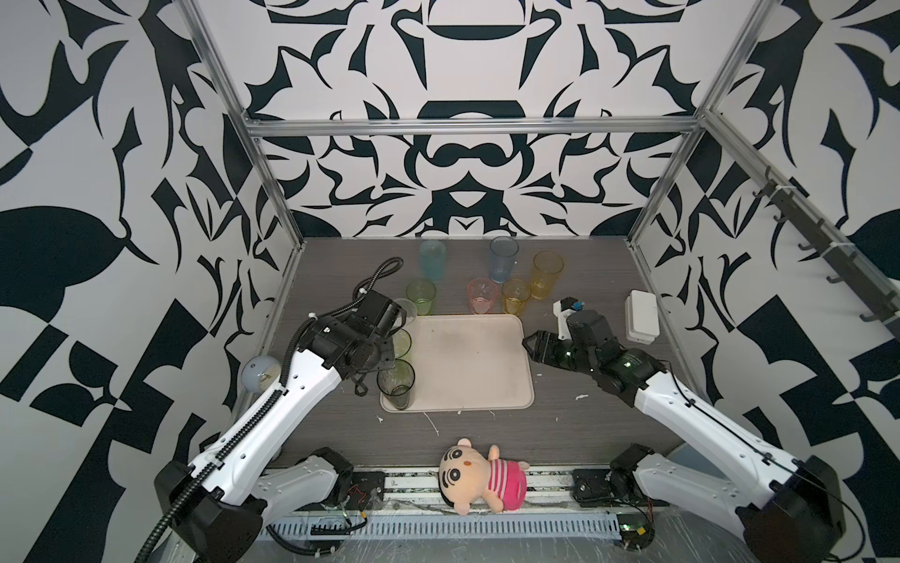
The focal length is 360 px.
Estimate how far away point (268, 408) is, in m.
0.43
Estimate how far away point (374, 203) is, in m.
1.18
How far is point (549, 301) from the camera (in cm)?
107.4
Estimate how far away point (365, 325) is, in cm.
55.9
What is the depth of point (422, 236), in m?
1.28
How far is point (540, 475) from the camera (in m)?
0.78
